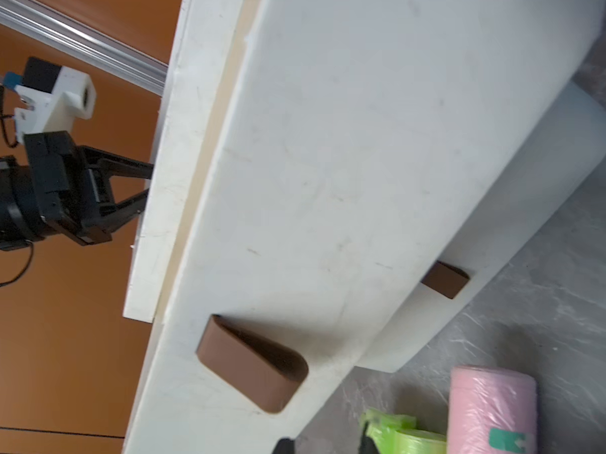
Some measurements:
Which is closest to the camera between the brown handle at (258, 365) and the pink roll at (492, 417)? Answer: the brown handle
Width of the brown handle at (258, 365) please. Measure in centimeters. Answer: 1.9 centimeters
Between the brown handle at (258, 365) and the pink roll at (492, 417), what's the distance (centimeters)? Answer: 15.3 centimeters
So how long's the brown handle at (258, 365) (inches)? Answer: 1.4 inches
